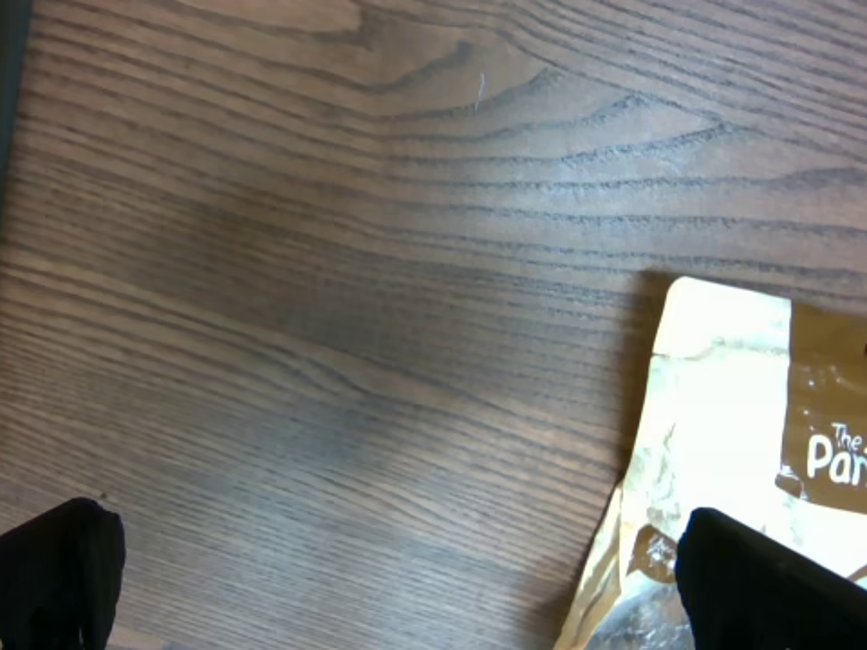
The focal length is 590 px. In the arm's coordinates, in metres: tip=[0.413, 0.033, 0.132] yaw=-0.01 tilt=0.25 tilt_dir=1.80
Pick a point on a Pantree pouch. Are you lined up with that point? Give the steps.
Pantree pouch: at (802, 436)
Spot straight below the gripper: (414, 337)
Offset right in the image ≈ 0.129 m
Offset up in the image ≈ -0.022 m
Image right, in the arm's axes = (cos(yaw), sin(yaw)) = (cos(-0.01), sin(-0.01)) = (1.000, -0.010)
Image up, in the arm's axes = (-sin(yaw), cos(yaw)) = (0.010, 1.000)
Move = offset right × image right + offset up × image up = 0.129 × (1.000, -0.010) + (-0.022) × (0.010, 1.000) = (0.129, -0.023) m
New position = tip + move = (0.413, 0.033) + (0.129, -0.023) = (0.542, 0.010) m
Length of the move = √(0.129² + (-0.023)²) = 0.131 m
Lined up (within 0.02 m)? 0.131 ≥ 0.02, so no
